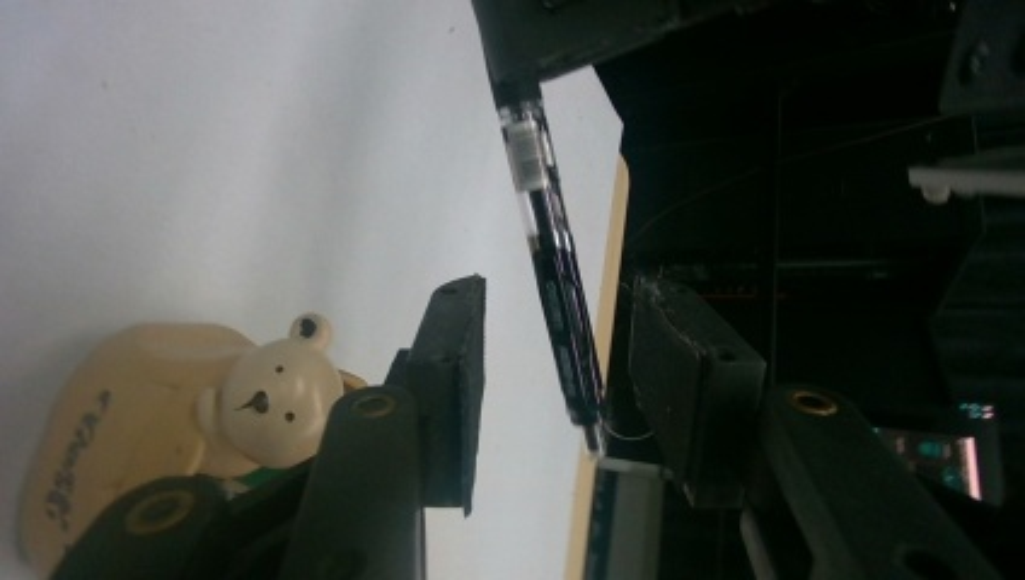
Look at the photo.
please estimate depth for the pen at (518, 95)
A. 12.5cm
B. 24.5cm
A
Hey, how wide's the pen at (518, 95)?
1.0cm.
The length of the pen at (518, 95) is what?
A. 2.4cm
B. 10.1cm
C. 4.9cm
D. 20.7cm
B
